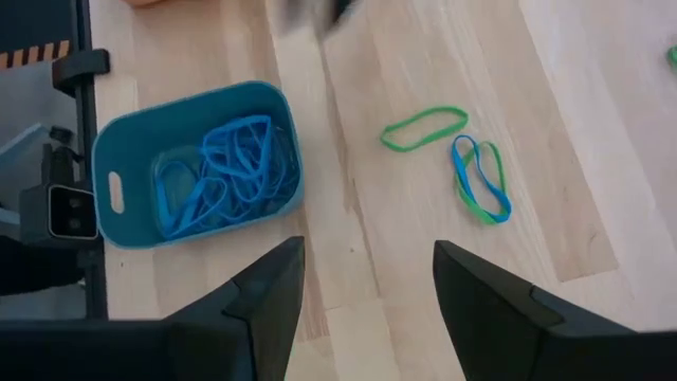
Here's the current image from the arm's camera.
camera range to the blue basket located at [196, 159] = 30.9 centimeters
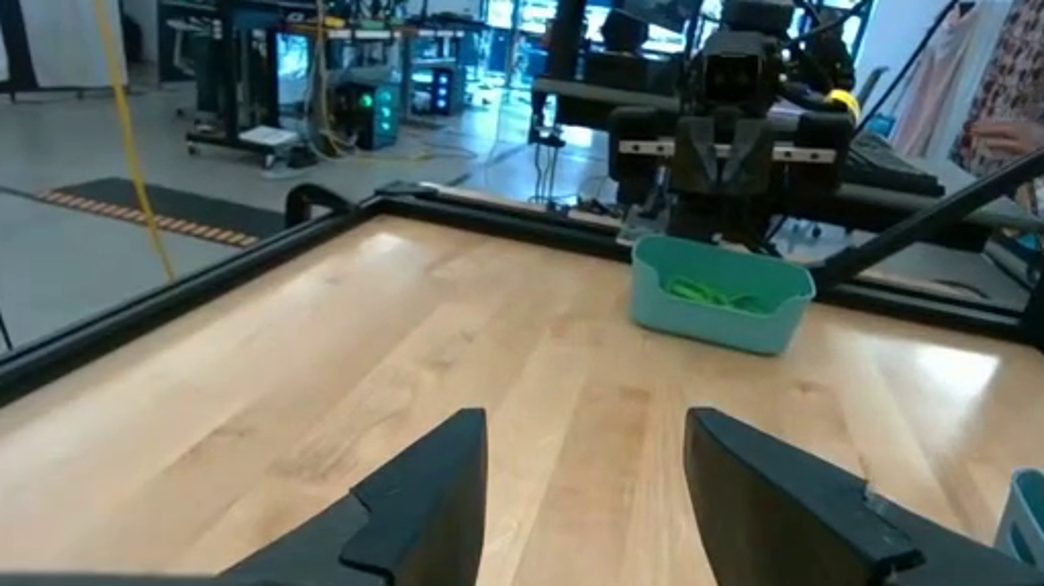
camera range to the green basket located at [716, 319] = 55.1 centimeters
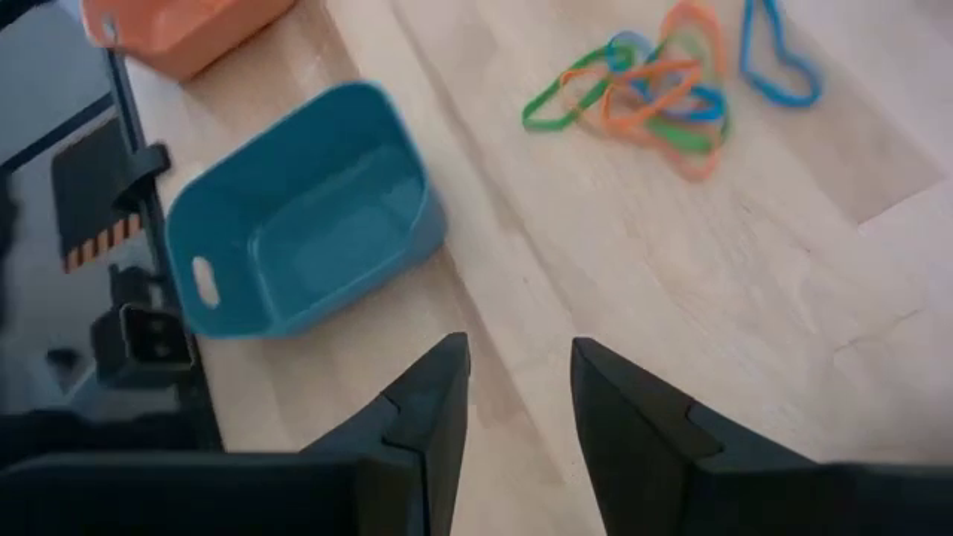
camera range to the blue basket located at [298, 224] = 32.4 centimeters
